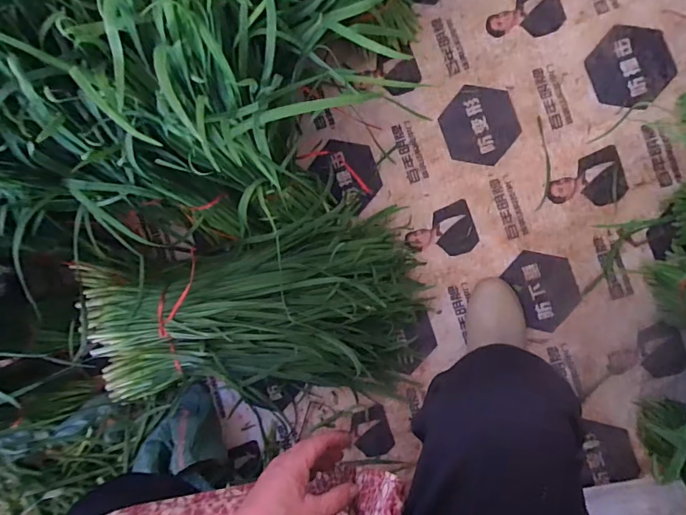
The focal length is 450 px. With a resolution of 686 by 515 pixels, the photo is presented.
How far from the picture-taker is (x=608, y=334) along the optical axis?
669 millimetres

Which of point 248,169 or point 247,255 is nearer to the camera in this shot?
point 248,169

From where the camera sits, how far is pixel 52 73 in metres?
0.42

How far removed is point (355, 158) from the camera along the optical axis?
2.512ft

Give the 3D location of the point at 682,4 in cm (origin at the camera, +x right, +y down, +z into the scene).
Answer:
(49.6, -36.9, 62.5)

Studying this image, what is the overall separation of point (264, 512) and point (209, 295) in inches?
13.50

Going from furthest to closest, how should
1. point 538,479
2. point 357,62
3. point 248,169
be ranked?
point 357,62, point 248,169, point 538,479

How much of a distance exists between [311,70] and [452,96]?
10.82 inches

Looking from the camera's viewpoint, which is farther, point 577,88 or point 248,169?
point 577,88

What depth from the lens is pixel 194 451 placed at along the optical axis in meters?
0.69

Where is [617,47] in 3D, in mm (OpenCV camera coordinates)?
(414, -317, 652)

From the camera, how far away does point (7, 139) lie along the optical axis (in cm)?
44.6

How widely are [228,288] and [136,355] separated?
7.92 inches

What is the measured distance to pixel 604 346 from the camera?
2.196ft

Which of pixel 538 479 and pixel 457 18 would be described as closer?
pixel 538 479

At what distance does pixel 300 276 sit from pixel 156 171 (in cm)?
25.1

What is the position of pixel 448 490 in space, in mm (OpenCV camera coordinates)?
(77, 170, 325)

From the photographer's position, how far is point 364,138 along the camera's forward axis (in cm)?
75.1

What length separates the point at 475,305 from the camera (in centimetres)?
70.4

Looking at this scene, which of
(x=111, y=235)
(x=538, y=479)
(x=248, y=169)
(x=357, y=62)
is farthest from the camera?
(x=357, y=62)

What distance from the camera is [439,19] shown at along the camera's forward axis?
0.71 m

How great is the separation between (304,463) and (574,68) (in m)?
0.67

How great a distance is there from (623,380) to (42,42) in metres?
0.83
